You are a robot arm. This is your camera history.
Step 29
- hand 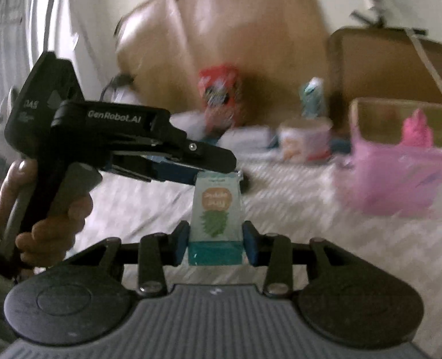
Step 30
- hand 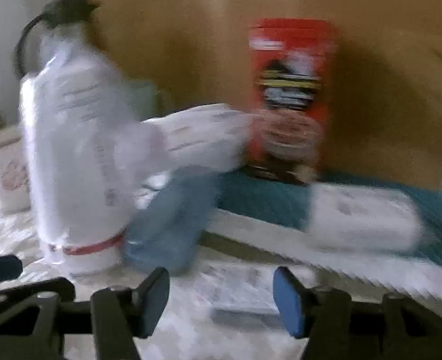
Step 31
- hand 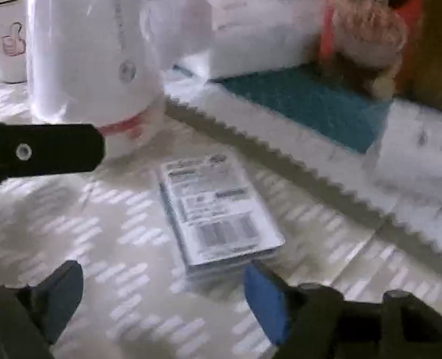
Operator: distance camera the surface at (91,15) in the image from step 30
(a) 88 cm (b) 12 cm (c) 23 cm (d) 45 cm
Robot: d
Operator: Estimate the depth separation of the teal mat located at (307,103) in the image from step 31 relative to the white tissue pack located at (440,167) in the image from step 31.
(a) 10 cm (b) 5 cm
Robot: a
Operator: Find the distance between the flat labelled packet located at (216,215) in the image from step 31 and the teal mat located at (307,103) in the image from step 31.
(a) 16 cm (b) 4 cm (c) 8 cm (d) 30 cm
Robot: a
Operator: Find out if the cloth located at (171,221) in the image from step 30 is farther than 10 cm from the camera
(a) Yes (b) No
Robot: a
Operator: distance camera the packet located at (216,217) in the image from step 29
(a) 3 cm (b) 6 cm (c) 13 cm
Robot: c
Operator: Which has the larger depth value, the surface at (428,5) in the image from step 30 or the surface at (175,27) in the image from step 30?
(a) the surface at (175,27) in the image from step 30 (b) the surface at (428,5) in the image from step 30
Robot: a
